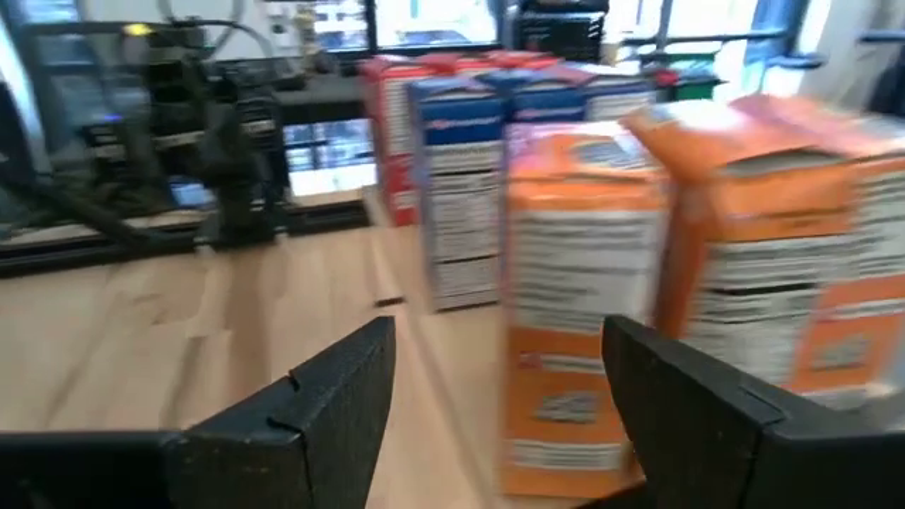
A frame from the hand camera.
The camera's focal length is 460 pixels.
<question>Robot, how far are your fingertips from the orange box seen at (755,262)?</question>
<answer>2.7 inches</answer>
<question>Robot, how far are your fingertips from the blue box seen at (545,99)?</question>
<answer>6.4 inches</answer>
